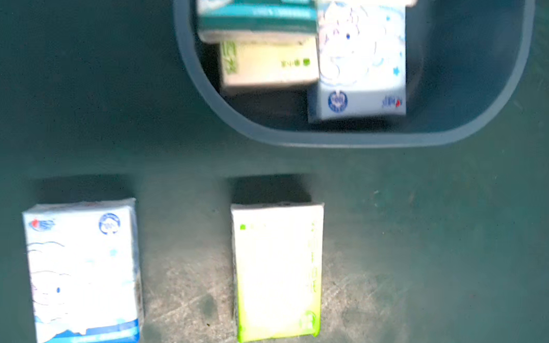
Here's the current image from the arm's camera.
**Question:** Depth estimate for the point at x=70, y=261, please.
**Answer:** 17.4 cm, roughly.

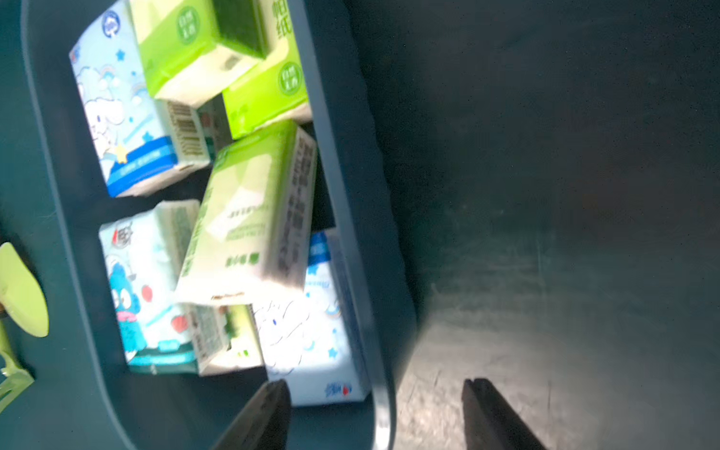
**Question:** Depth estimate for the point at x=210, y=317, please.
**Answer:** 15.8 cm, roughly.

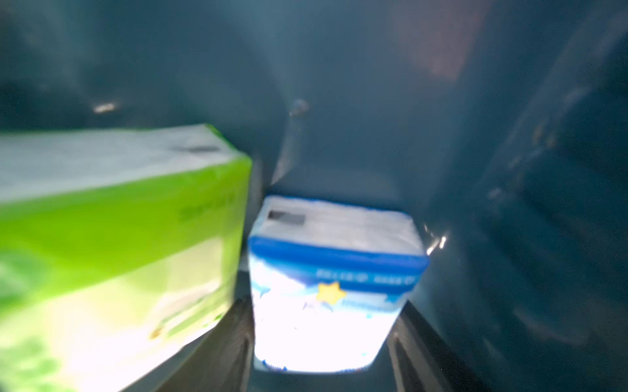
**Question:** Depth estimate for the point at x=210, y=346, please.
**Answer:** 6.5 cm, roughly.

